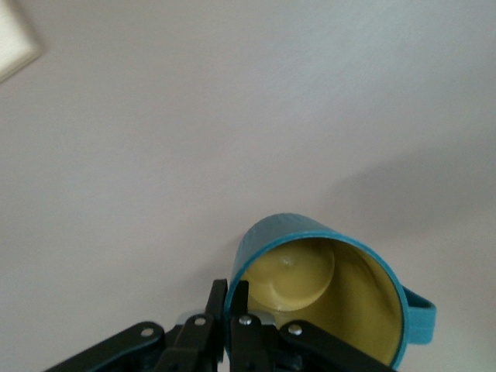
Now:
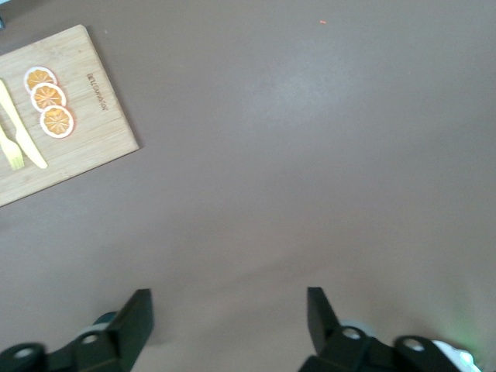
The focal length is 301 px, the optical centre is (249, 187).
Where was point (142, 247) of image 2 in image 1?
[68, 228]
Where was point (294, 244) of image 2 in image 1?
[329, 202]
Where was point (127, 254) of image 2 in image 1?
[46, 242]
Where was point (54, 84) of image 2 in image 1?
out of view
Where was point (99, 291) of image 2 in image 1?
[14, 303]
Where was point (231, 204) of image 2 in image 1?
[203, 137]
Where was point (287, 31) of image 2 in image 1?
out of view
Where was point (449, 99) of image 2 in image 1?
out of view
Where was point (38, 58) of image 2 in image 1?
out of view
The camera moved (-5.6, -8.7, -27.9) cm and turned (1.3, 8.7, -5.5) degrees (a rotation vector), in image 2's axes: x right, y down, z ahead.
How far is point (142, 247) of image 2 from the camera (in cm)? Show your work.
Match in image 1: (68, 228)
Lens distortion: small
Without the rotation = (68, 228) rotated by (-1.3, -8.7, 5.5) degrees = (-6, 218)
Parallax in x = -6 - 142 = -148 px
Pixels from centre = -6 - 249 = -255 px
Depth = (focal length × move right - pixels from centre × move ahead) / parallax = (301 × (-5.6) - (-255) × (-27.9)) / (-148) = (-1685.6 - 7114.5) / (-148) = -8800.1 / (-148) = 59.5 cm
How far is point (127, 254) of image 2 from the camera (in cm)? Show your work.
Match in image 1: (46, 242)
Lens distortion: small
Without the rotation = (46, 242) rotated by (-1.3, -8.7, 5.5) degrees = (-35, 232)
Parallax in x = -35 - 127 = -162 px
Pixels from centre = -35 - 249 = -284 px
Depth = (focal length × move right - pixels from centre × move ahead) / parallax = (301 × (-5.6) - (-284) × (-27.9)) / (-162) = (-1685.6 - 7923.6) / (-162) = -9609.2 / (-162) = 59.3 cm
